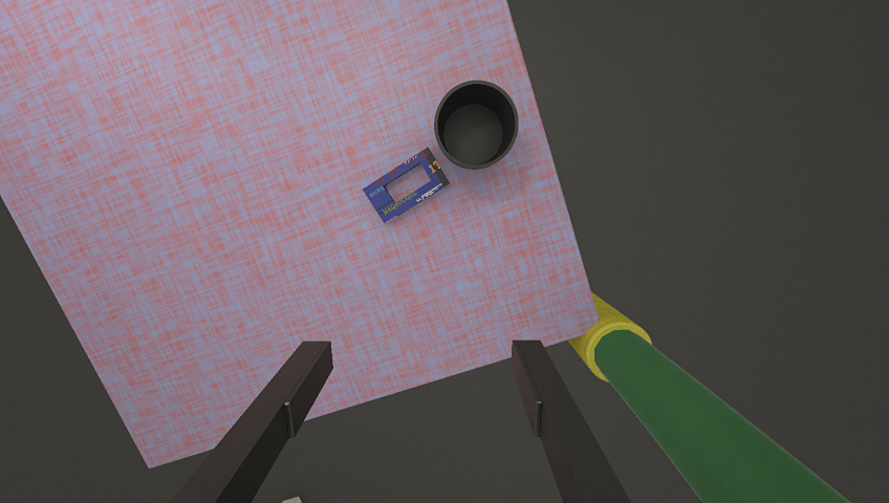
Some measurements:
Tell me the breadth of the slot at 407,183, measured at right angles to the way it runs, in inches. 1 in
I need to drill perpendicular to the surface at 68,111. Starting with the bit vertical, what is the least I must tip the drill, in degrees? 0°
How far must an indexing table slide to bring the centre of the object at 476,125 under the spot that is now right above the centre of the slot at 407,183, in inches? 4 in
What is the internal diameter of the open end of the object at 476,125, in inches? 3 in
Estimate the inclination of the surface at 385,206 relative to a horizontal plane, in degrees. 0°
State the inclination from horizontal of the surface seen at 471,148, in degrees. 0°
